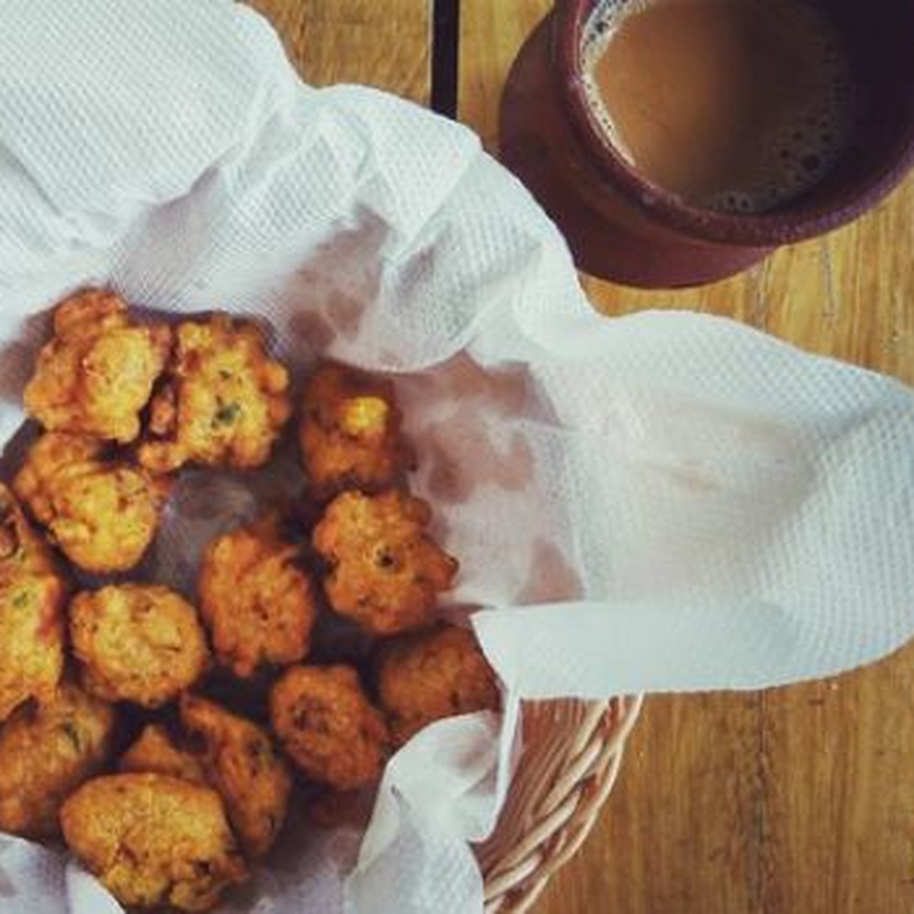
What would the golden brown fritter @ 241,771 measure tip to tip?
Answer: 3.7 cm
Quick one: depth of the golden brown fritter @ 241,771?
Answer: 49.8 cm
